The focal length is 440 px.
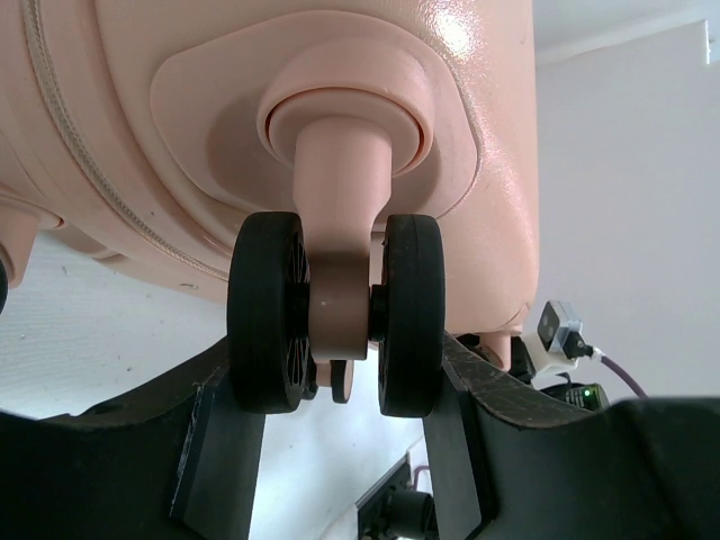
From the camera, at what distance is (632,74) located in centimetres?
80.3

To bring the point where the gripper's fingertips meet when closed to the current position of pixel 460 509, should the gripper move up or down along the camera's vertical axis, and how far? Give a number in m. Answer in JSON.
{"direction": "down", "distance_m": 0.031}

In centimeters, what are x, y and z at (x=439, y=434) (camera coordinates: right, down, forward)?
(2.0, 4.0, 10.8)

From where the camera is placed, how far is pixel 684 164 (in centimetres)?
77.3

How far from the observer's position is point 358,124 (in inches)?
4.36

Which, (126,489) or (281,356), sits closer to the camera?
(126,489)

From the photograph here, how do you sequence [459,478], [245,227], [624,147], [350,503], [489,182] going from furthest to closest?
[624,147] > [350,503] > [489,182] > [245,227] > [459,478]

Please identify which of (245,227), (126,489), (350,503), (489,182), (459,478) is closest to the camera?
(126,489)

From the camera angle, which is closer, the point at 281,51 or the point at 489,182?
the point at 281,51

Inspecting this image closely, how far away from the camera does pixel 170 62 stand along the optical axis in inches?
4.62

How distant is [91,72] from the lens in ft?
0.42

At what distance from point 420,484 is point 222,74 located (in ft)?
2.63

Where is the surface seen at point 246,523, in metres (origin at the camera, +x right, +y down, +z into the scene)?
(-0.030, 0.067, 0.117)

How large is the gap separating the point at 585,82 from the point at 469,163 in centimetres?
87.4

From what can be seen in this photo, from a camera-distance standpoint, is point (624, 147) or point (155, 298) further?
point (624, 147)

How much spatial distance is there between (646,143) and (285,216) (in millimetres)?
909

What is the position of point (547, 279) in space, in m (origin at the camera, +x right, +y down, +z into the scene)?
(0.378, 0.010, 0.874)

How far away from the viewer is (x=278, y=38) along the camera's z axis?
0.11 metres

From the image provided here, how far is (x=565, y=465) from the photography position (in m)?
0.05

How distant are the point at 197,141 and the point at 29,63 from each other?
0.05m

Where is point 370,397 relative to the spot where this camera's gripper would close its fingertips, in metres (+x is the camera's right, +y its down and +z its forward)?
(0.022, 0.159, 0.473)

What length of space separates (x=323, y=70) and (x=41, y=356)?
0.22m

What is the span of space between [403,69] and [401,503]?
0.63 m

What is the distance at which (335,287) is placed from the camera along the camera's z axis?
0.347 ft

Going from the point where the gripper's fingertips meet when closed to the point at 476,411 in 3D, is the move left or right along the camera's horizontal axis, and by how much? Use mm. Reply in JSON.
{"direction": "right", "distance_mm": 26}

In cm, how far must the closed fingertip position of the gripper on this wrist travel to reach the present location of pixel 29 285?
18.3

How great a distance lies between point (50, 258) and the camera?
23.6 centimetres
